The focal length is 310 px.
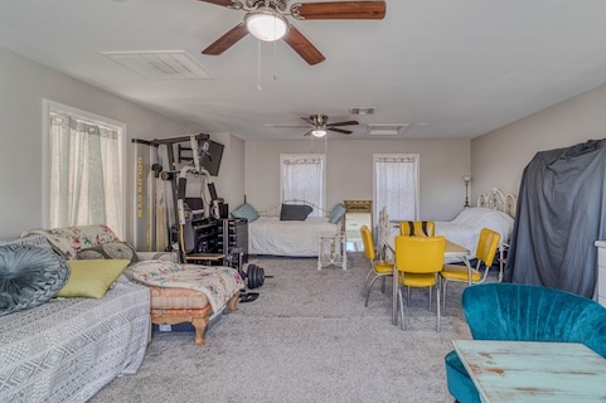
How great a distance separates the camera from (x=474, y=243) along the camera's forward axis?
435 centimetres

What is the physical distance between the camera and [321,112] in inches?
171

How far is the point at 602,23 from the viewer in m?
1.78

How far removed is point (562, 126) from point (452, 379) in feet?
12.1

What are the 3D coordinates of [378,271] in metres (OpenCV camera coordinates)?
(0.85, 0.76, 3.28)

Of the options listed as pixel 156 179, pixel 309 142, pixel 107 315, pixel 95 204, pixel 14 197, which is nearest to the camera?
pixel 107 315

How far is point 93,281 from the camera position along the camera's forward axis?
2.42 metres

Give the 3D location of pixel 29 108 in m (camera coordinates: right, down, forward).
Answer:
(-2.35, -0.82, 3.02)

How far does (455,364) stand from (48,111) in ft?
12.8

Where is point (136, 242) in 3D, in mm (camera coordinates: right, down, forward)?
(-2141, 530, 4407)

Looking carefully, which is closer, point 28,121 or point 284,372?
point 284,372

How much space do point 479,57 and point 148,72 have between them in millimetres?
3053

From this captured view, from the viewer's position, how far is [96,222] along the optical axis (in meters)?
3.77

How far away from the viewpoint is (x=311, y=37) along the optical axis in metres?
2.25

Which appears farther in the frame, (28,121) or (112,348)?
(28,121)

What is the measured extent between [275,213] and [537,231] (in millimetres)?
5189

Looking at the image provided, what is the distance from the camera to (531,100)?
345 cm

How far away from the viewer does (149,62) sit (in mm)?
2885

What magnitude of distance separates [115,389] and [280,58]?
2.73 m

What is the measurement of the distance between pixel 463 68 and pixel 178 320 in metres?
3.40

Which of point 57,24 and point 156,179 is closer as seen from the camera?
point 57,24

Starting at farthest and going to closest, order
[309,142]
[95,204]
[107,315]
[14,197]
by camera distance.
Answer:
1. [309,142]
2. [95,204]
3. [14,197]
4. [107,315]

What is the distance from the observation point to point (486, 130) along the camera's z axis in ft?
17.6
